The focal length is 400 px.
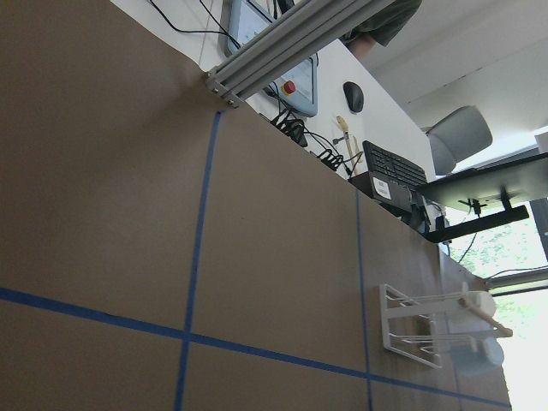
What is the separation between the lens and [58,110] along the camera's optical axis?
0.45m

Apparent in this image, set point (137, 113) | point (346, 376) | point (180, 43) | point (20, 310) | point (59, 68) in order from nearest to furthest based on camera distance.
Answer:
point (20, 310)
point (59, 68)
point (137, 113)
point (346, 376)
point (180, 43)

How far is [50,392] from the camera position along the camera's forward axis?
353 mm

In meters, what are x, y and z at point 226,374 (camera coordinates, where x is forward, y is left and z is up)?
(0.475, 0.057, -0.199)

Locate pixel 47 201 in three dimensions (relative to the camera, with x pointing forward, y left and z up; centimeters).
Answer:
(40.6, 23.2, 0.6)

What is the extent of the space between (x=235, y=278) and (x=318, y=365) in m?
0.18

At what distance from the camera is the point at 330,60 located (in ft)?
3.80

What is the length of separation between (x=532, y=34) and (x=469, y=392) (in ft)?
6.22

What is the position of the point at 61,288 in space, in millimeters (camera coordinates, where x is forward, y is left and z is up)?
(388, 208, -78)

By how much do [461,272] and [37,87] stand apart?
0.98 metres

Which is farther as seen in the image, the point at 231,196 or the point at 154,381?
the point at 231,196

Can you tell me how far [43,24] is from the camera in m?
0.47

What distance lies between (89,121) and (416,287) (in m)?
0.69

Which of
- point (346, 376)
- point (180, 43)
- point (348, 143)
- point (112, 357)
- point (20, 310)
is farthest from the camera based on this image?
point (348, 143)

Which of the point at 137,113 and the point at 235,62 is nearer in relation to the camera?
the point at 137,113

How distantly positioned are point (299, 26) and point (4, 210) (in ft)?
1.34

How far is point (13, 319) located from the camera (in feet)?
1.16

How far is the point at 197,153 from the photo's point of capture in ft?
1.84

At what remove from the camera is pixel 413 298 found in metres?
0.80

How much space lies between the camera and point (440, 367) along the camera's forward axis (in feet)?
2.58

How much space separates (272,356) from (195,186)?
9.85 inches

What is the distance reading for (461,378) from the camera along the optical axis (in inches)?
32.44

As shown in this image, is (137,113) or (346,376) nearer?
(137,113)
